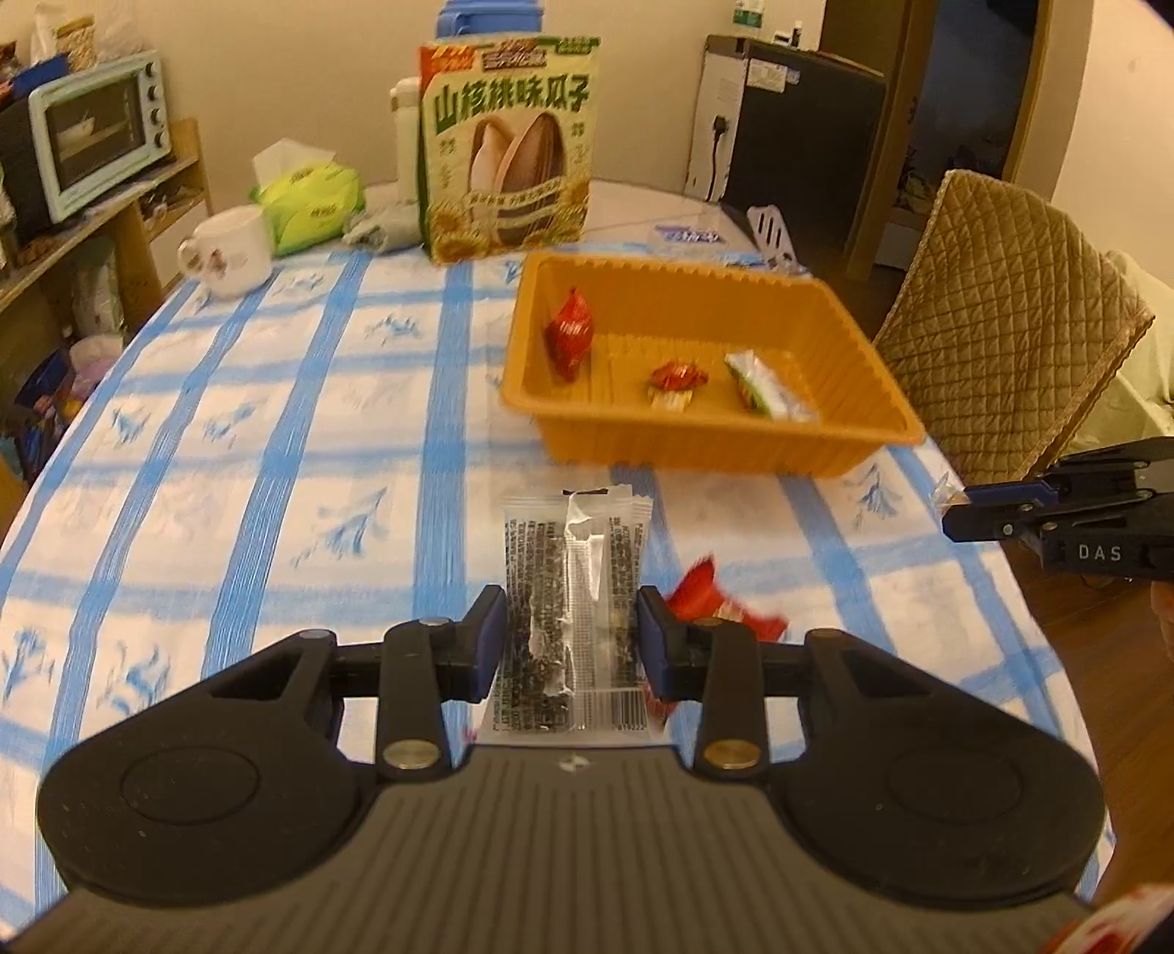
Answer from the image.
Choose which is longer in real life, the white mug or the orange plastic tray at (x=658, y=312).
[A] the white mug
[B] the orange plastic tray
B

Horizontally in the image, is the orange plastic tray at (x=658, y=312) on the left or the right of the white mug?
[A] left
[B] right
B

The small red foil candy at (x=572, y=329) is the destination. Which way should the white mug be pushed: left or right?
[A] right
[B] left
A

